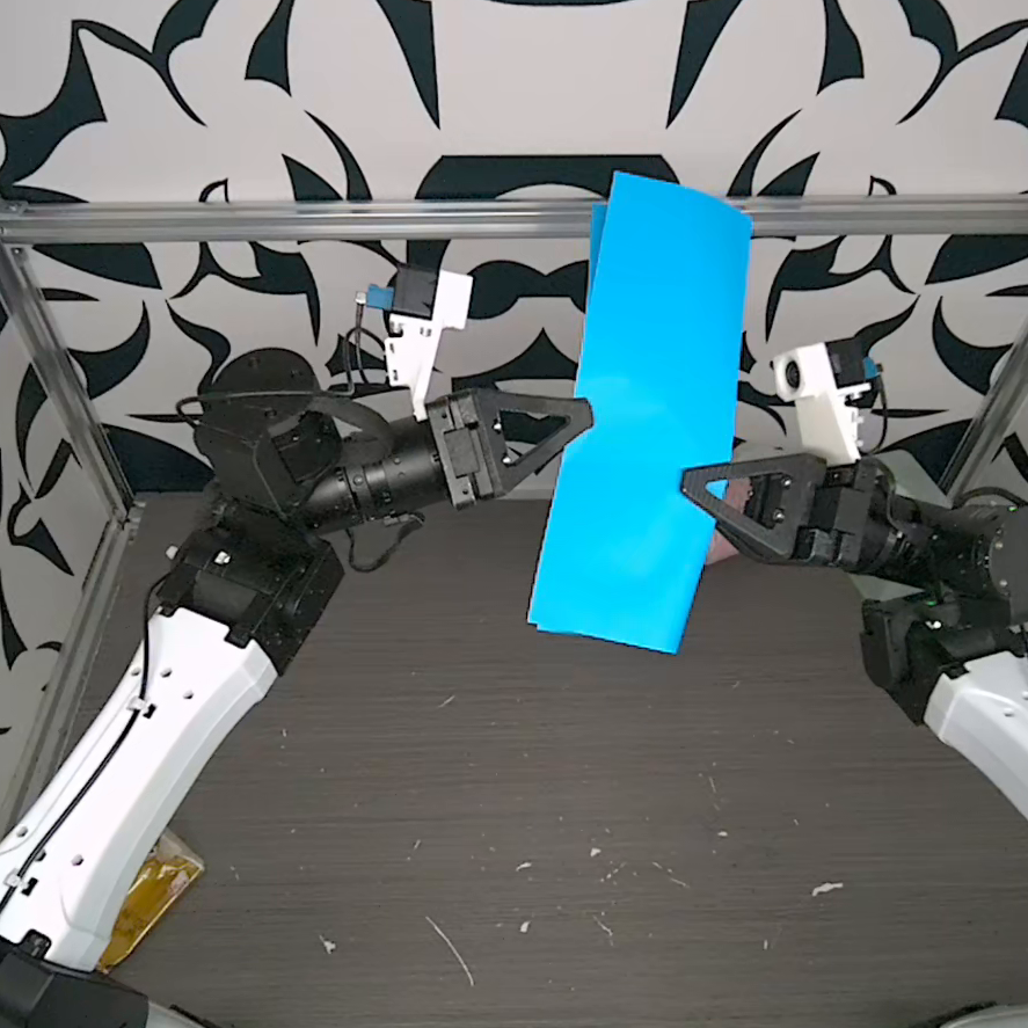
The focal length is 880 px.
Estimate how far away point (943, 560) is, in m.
0.53
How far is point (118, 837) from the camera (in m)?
0.43
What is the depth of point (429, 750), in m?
1.00
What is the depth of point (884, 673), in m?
0.58
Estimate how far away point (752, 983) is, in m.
0.83
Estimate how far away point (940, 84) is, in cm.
85.4
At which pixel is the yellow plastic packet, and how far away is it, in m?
(163, 876), 0.878 m
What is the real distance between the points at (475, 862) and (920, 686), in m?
0.50
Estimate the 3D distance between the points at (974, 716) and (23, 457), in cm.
101.5
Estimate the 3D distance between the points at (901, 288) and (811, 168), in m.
0.20
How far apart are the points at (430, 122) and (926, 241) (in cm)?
56.4
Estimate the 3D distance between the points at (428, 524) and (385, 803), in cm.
46.9
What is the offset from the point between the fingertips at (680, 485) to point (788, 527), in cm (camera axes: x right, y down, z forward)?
6.5, 2.7, -0.8
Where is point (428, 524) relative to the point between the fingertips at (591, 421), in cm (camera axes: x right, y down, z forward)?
-10.5, 6.5, 1.4
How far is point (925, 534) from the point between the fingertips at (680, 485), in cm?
16.0
